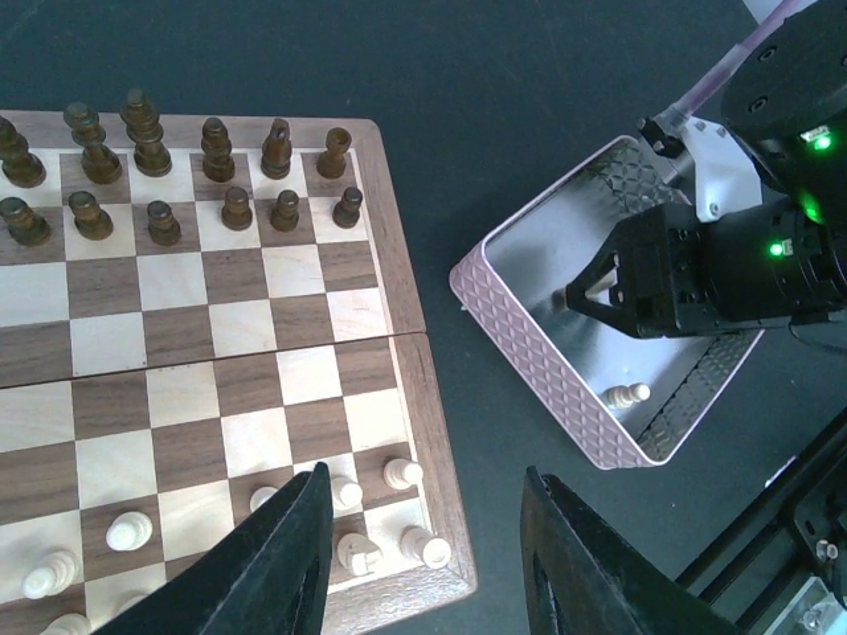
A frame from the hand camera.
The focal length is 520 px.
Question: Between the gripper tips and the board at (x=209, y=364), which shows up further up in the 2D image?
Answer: The board at (x=209, y=364) is further up in the 2D image.

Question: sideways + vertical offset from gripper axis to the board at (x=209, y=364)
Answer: The sideways and vertical offset from the gripper's axis to the board at (x=209, y=364) is 11.0 centimeters to the left and 5.9 centimeters down.

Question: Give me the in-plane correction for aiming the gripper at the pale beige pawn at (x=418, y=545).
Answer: Approximately 0.5 centimeters to the left and 13.0 centimeters down.

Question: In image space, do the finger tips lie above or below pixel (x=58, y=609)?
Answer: The finger tips appear above pixel (x=58, y=609) in the image.

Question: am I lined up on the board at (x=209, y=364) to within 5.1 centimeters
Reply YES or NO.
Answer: NO.

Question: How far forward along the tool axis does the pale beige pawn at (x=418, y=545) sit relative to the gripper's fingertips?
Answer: Around 10.3 centimeters forward.

